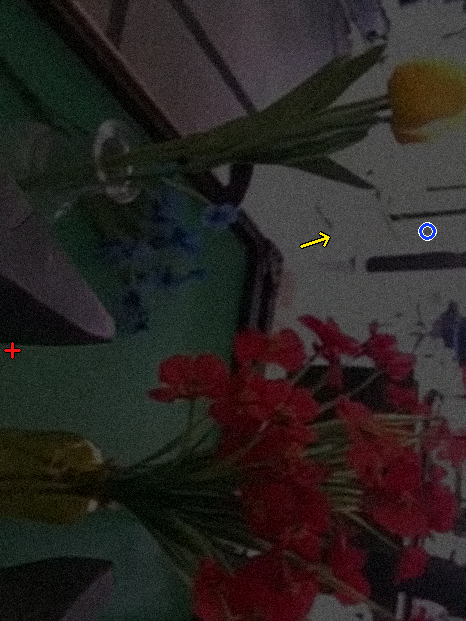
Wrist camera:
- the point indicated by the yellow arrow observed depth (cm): 369.8
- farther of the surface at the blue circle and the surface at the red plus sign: surface at the blue circle
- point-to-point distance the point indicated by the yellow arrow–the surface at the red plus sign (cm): 329.9
